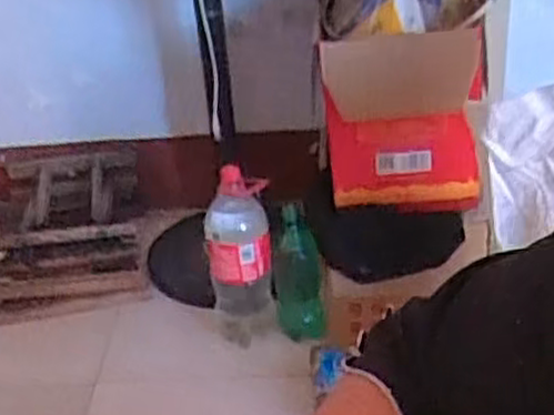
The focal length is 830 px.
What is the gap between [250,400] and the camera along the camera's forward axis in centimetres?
137.0

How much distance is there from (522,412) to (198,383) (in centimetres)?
107.1

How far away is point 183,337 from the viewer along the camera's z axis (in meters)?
1.472

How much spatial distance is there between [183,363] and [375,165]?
0.487 m

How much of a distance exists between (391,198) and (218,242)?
0.297 m

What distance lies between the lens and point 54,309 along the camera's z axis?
62.32 inches

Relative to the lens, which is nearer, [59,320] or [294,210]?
[294,210]

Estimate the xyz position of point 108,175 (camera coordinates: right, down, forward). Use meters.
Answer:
(-0.389, -0.072, 1.918)

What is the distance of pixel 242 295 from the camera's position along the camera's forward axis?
4.866 feet

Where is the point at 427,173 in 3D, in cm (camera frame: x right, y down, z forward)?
(23.0, -5.1, 127.2)

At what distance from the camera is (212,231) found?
4.528ft

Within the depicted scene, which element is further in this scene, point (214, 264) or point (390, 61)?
point (214, 264)

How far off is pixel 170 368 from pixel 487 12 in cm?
77.5

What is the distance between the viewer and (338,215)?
1341mm

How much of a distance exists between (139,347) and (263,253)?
0.290 metres

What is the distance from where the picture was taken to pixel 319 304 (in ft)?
4.635

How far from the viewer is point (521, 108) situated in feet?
2.660

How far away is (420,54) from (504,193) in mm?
404

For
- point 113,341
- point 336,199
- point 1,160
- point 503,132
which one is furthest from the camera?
point 1,160

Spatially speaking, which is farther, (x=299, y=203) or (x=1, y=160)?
(x=1, y=160)

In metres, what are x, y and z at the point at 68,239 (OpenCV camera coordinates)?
(-0.394, 0.060, 1.563)

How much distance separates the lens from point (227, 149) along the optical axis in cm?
172.7

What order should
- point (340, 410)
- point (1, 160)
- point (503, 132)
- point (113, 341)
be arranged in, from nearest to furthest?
1. point (340, 410)
2. point (503, 132)
3. point (113, 341)
4. point (1, 160)
